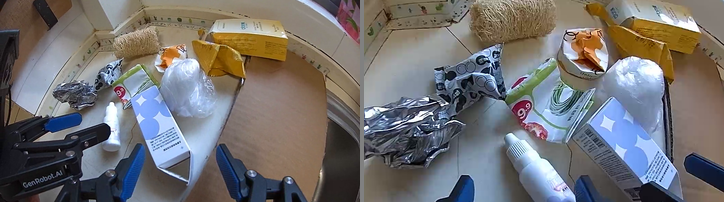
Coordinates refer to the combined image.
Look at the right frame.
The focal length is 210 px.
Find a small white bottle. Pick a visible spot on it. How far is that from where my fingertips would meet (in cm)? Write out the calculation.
Where the fingertips would meet: pixel (522, 181), depth ≈ 13.1 cm
Small white bottle: pixel (540, 178), depth ≈ 13.4 cm
Forward = object depth − fingertip depth = 13.4 − 13.1 = 0.3 cm
Right of the fingertips ≈ 1.2 cm
Down from the fingertips ≈ -0.1 cm
Straight-line distance = √(forward² + right² + down²) = √(0.3² + 1.2² + (-0.1)²) = 1.2 cm
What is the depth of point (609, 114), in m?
0.140
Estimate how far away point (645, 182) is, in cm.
12.6
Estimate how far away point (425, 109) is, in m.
0.110
